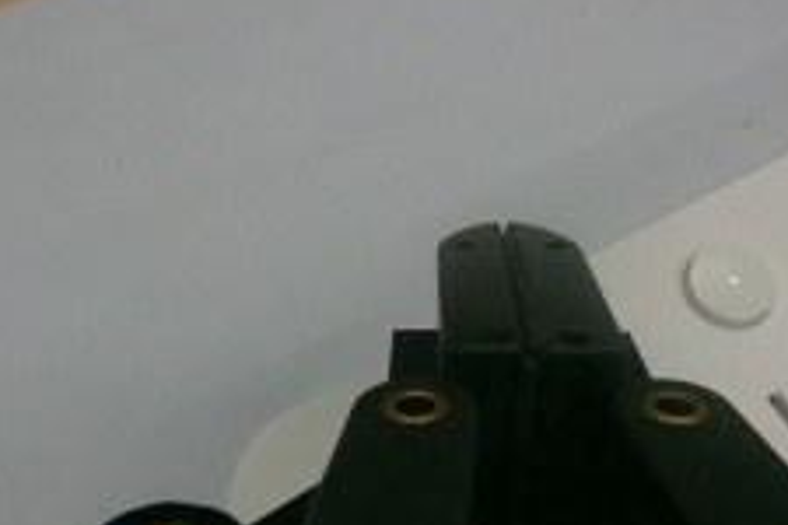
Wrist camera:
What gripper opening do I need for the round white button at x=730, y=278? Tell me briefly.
roughly 0.015 m
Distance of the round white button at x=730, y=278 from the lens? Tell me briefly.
It's 0.129 m away.
